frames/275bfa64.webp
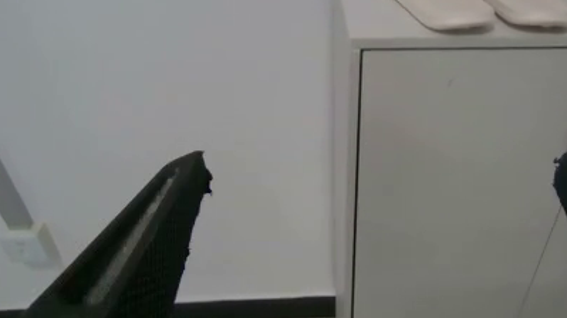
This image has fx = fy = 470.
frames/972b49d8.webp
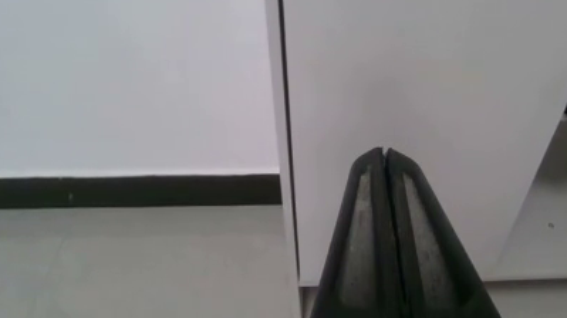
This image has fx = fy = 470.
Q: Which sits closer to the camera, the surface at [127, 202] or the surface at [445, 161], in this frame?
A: The surface at [445, 161]
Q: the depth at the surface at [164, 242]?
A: Approx. 63.4 centimetres
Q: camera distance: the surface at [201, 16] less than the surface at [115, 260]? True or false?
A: True
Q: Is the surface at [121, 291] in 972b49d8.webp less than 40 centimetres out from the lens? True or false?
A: False
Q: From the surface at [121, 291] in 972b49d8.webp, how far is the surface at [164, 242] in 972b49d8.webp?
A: Approx. 8.1 centimetres
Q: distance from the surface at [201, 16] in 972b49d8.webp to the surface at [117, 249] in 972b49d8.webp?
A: Approx. 32.6 centimetres
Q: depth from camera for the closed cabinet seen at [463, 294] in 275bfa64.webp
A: Approx. 49.1 centimetres
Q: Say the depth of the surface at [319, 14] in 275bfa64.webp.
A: Approx. 55.7 centimetres
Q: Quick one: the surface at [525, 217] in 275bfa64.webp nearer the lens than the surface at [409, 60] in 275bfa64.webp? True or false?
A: False
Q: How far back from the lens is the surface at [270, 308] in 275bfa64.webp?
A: Approx. 82.9 centimetres
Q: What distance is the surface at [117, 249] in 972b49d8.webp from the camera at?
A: Approx. 63.2 centimetres
